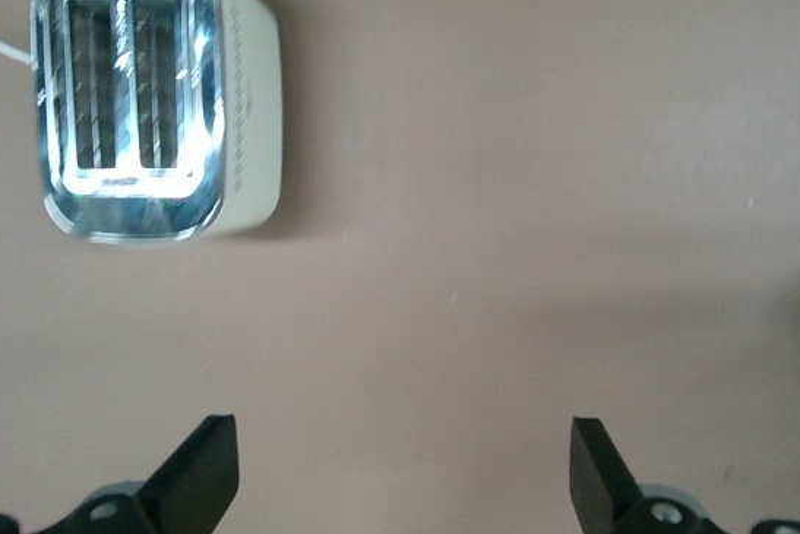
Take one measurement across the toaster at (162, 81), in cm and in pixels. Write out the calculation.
Real span ≈ 20.6 cm
Edge pixels: (35, 88), (279, 75)
Span in pixels = √((279 - 35)² + (88 - 75)²) = 244 px
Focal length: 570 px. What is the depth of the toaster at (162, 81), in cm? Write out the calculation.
Depth = focal length × real span / span in pixels = 570 × 20.6 / 244 = 48.1 cm
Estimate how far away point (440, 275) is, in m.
0.627
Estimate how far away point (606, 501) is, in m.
0.116
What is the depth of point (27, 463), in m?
0.656
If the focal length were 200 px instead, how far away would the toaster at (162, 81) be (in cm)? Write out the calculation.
Depth = focal length × real span / span in pixels = 200 × 20.6 / 244 = 16.9 cm
